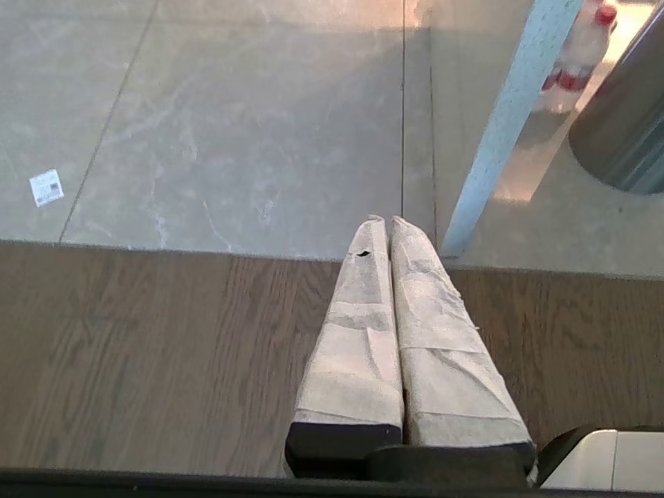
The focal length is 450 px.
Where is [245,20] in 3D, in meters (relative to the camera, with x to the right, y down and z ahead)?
(-0.217, -0.570, 1.133)

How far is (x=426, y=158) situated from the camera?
3.014 ft

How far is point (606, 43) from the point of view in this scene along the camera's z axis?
813 millimetres

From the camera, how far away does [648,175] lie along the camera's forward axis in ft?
2.687

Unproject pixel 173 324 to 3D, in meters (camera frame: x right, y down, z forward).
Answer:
(-0.268, 0.129, 0.767)

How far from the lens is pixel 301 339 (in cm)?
75.3

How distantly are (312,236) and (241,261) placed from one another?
139mm

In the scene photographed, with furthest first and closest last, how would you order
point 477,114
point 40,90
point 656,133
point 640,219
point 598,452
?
1. point 40,90
2. point 640,219
3. point 656,133
4. point 477,114
5. point 598,452

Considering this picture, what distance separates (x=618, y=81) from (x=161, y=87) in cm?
92.5

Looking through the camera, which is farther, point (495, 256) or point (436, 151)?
point (436, 151)

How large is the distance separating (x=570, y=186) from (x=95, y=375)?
3.036ft

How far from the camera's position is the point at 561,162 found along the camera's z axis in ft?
2.961

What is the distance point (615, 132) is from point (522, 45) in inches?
20.30

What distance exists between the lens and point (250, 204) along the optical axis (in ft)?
2.873

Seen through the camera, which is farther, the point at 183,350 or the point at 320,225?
the point at 320,225

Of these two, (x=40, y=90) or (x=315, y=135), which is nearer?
(x=315, y=135)

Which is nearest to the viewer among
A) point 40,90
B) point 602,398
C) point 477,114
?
point 477,114

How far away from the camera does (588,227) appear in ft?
2.727

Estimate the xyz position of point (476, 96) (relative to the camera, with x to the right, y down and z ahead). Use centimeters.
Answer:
(18.5, -19.6, 57.5)

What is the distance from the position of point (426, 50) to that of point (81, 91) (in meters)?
0.799

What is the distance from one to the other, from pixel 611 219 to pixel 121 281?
91.2 centimetres

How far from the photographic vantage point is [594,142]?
0.853 metres

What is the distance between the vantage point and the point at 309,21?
1.125 meters
